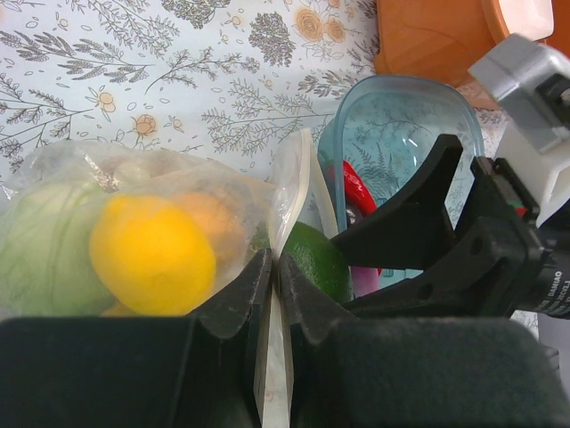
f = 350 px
Prompt: what depth is the surface at <226, 151> at
Response: Around 36.0 centimeters.

Prompt: what depth is the surface at <181, 332> at
Response: Around 3.7 centimeters.

Prompt: what depth is the surface at <268, 170> at
Response: Around 38.5 centimeters.

Prompt: what depth is the surface at <189, 216> at
Response: Around 24.1 centimeters.

